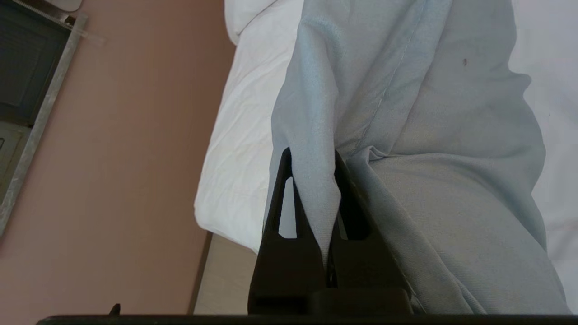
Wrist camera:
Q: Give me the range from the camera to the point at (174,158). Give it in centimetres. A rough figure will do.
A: approximately 183 centimetres
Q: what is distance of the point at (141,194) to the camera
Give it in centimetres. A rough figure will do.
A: approximately 168 centimetres
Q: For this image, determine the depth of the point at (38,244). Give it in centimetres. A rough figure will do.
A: approximately 136 centimetres
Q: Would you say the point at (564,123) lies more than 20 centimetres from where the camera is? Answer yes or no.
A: yes
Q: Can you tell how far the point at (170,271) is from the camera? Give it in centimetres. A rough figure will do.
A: approximately 180 centimetres
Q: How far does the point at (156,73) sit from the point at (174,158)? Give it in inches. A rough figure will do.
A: approximately 21 inches
